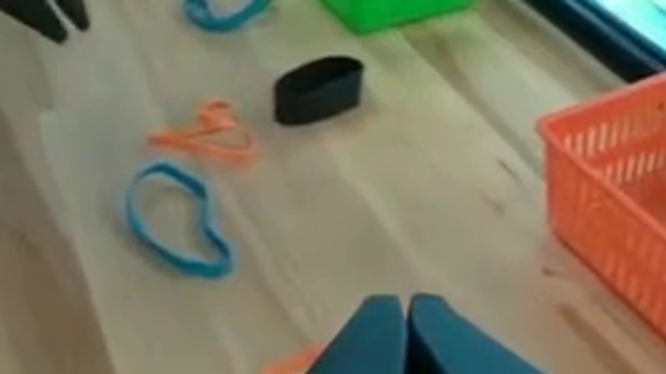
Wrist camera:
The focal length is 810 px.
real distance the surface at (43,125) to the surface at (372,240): 19.1 cm
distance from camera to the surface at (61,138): 42.4 cm
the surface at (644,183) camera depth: 39.7 cm
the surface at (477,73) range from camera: 47.5 cm
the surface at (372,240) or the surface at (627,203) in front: The surface at (627,203)
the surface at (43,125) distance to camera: 43.1 cm
